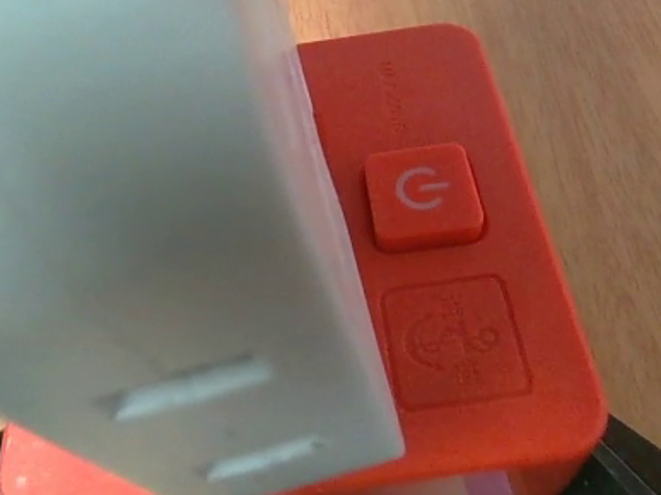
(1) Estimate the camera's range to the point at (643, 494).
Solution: 2.6 inches
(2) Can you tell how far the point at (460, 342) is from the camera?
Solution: 2.6 inches
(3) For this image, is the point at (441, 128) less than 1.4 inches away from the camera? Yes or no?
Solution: No
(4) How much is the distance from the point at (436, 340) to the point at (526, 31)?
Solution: 6.8 inches
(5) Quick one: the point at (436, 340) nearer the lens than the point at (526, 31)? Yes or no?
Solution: Yes
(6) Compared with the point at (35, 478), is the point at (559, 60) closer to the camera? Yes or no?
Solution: No
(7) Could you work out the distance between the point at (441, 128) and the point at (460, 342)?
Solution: 1.0 inches
